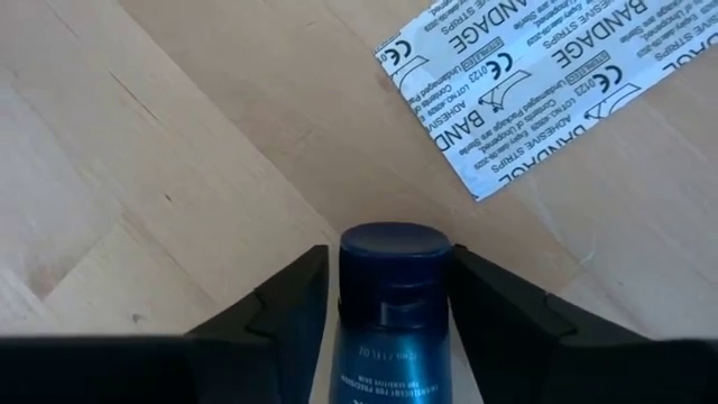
Question: With y measured downward from the top of the image, whose center has the higher y number, the dark blue tube or the white bandage sachet at <527, 79>?
Answer: the dark blue tube

Question: As the camera sees it, on which side, right or left, is the dark blue tube free to be touched without a sideways swipe also catching the white bandage sachet at <527, 79>?
Answer: left

Question: After mirroring the image top-to-bottom, which would appear higher, the dark blue tube or the white bandage sachet at <527, 79>?
Answer: the dark blue tube

Question: Keeping the dark blue tube visible while masking the white bandage sachet at <527, 79>, from which side of the image should a card slide in: right or left?
Answer: right

